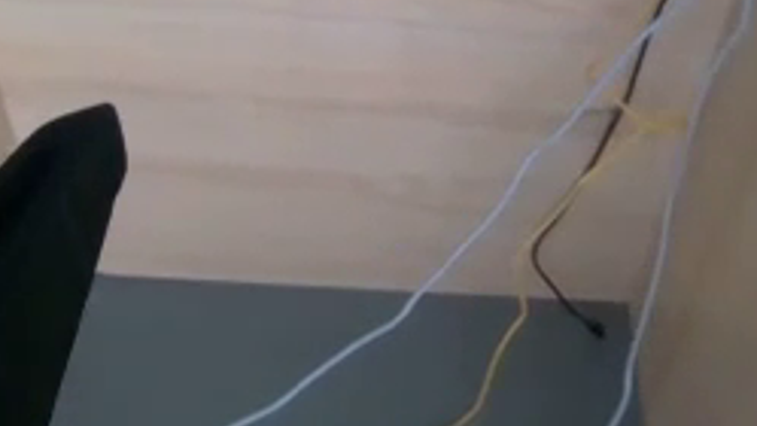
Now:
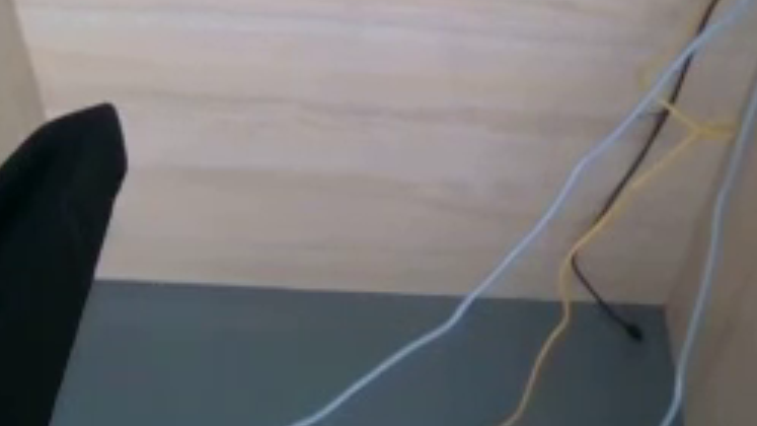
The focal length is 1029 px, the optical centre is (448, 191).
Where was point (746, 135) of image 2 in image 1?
[699, 131]
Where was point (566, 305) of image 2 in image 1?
[523, 301]
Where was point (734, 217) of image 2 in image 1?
[688, 213]
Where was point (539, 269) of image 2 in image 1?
[492, 264]
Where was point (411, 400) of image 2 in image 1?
[371, 394]
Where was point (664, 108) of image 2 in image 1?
[617, 102]
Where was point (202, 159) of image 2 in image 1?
[161, 153]
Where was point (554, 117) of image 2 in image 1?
[510, 112]
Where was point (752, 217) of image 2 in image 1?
[704, 213]
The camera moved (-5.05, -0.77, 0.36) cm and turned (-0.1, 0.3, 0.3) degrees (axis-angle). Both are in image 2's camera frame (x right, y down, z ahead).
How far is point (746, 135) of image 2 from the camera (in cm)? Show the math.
In image 1: (699, 131)
Lens distortion: small
Corrected for the turn = (699, 131) rotated by (0.1, -0.3, -0.3) degrees = (693, 128)
Disparity in x = 693 - 746 = -53 px
Pixels from centre = 693 - 448 = 245 px
Depth = (focal length * move right - pixels from centre * move ahead) / disparity = (1029 * (-5.05) - 245 * 0.36) / (-53) = (-5196.45 - 88.2) / (-53) = -5284.65 / (-53) = 99.7 cm
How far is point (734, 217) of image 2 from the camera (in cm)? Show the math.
In image 1: (688, 213)
Lens distortion: small
Corrected for the turn = (688, 213) rotated by (0.1, -0.3, -0.3) degrees = (682, 210)
Disparity in x = 682 - 734 = -52 px
Pixels from centre = 682 - 448 = 234 px
Depth = (focal length * move right - pixels from centre * move ahead) / disparity = (1029 * (-5.05) - 234 * 0.36) / (-52) = (-5196.45 - 84.24) / (-52) = -5280.69 / (-52) = 101.6 cm
